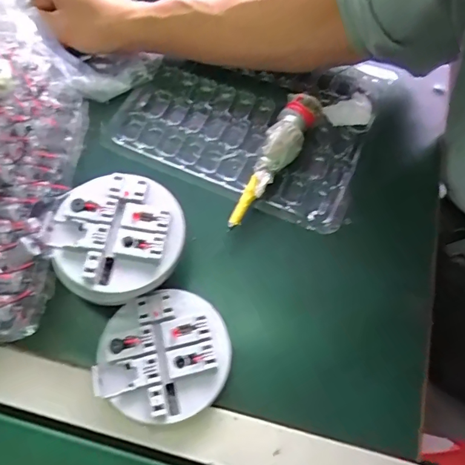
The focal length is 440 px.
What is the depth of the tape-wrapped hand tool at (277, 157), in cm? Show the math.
Edges: (311, 96), (231, 228)
Actual span across the view: about 14.6 cm
Apparent span = sqrt((311 - 231)^2 + (228 - 96)^2) = 154 px
Distance from the camera = focal length * actual span / apparent span = 440 * 14.6 / 154 = 41.7 cm
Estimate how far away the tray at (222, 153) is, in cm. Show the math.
Edges: (125, 100), (349, 202)
Actual span across the view: about 25.5 cm
Apparent span = sqrt((349 - 125)^2 + (202 - 100)^2) = 246 px
Distance from the camera = focal length * actual span / apparent span = 440 * 25.5 / 246 = 45.6 cm
